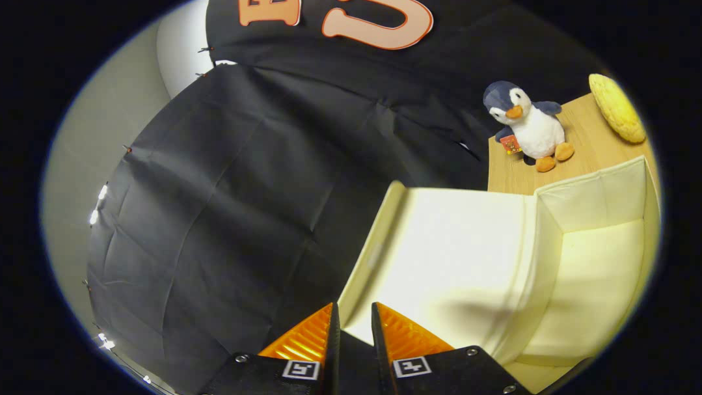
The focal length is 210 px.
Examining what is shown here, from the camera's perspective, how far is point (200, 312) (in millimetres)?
516

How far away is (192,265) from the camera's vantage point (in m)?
0.57

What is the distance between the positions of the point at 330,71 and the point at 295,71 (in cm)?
17.8

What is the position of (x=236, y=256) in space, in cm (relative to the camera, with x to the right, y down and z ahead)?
(-38.7, 22.0, 62.0)

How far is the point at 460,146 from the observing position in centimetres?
80.6

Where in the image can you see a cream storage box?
(587, 286)

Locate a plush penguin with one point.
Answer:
[531, 127]

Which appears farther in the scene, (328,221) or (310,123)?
(310,123)

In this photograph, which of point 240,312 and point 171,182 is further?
point 171,182

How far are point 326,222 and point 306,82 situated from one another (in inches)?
27.37

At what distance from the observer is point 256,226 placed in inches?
26.41

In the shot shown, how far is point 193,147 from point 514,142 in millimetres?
1097

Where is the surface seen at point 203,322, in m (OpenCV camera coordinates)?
(-0.545, 0.501, 0.503)

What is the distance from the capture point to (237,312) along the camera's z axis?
55.2cm

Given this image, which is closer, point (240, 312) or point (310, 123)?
point (240, 312)

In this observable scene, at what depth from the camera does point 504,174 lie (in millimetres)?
447

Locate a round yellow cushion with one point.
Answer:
[616,107]

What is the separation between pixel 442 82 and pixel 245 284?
3.394ft

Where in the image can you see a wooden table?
[583,156]

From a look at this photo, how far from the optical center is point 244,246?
63.7cm

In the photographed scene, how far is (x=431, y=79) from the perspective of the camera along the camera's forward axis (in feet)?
1.98
